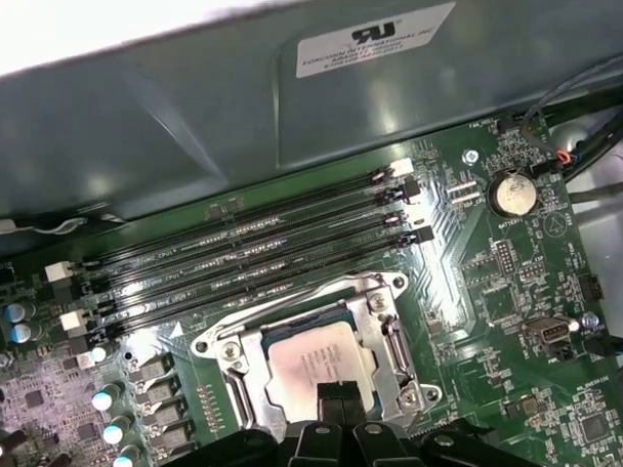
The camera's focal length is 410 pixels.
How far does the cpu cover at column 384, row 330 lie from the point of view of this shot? 18cm
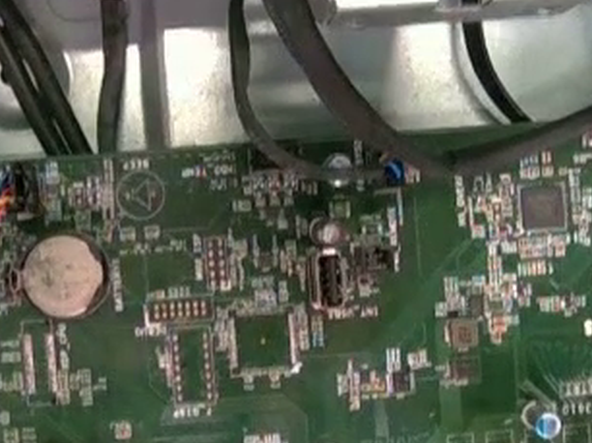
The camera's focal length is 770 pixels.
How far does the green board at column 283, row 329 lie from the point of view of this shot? 20cm
